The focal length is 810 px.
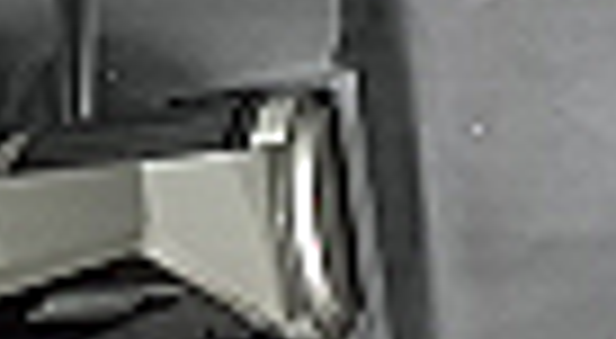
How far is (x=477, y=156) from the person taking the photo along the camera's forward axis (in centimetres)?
39.6

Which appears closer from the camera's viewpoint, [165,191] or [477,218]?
[165,191]

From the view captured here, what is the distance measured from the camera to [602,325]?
374 mm

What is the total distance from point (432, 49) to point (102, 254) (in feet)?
0.692

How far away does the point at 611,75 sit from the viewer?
0.380 metres

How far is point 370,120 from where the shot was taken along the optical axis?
0.390 m

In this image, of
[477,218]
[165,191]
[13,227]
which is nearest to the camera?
[13,227]

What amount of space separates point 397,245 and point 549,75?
0.355 ft

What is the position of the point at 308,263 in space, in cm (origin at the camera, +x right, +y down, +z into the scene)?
(0.0, 3.9, 33.8)

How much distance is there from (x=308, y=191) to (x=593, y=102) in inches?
5.72

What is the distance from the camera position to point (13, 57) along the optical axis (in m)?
0.508

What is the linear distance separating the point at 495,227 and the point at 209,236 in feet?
0.496

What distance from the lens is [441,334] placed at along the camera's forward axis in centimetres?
39.4

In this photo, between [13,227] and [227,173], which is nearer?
[13,227]

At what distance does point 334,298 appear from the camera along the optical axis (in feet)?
1.160

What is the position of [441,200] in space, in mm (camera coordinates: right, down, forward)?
(65, 15, 399)

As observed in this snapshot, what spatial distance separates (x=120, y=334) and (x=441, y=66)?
215 mm

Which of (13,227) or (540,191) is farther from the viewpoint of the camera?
(540,191)

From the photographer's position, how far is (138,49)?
0.506 meters

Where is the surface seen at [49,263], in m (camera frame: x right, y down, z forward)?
(-0.077, 0.028, 0.238)

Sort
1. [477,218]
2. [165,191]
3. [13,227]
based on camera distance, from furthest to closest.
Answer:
[477,218]
[165,191]
[13,227]

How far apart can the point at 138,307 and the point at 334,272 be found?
0.097m

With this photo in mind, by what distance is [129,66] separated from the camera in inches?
19.94
